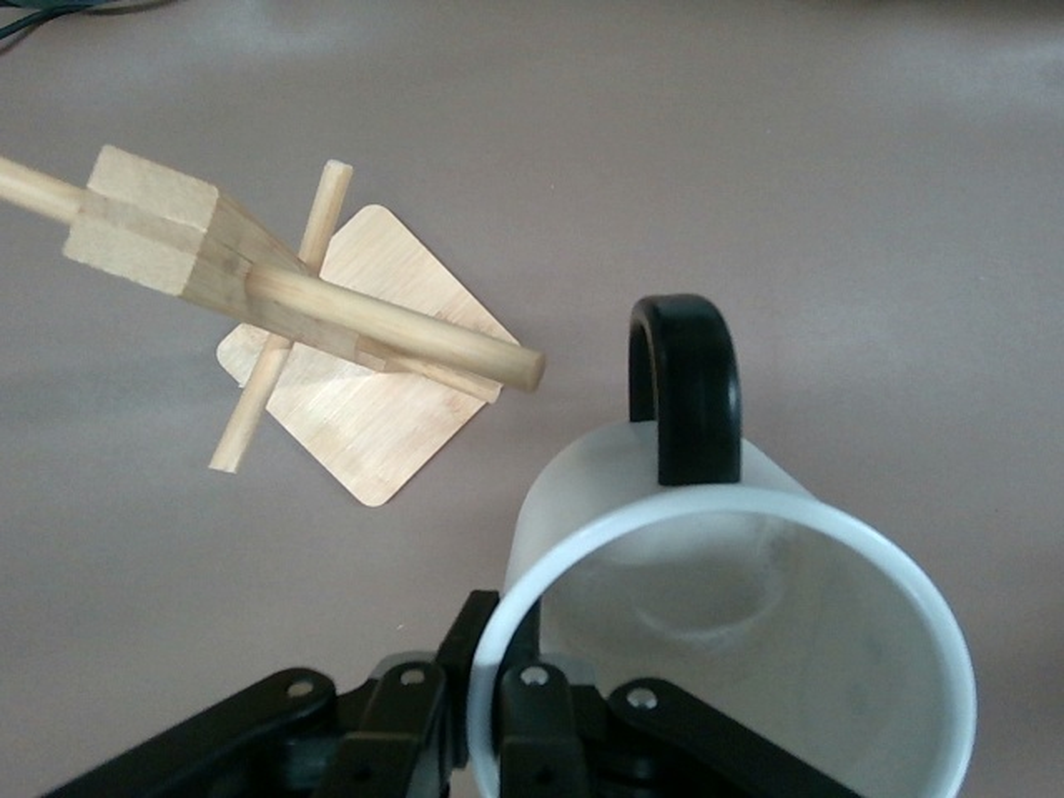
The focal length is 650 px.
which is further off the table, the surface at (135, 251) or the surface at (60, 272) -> The surface at (135, 251).
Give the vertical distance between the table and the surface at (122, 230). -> About 343 mm.
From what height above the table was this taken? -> About 481 mm.
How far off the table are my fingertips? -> About 316 mm.
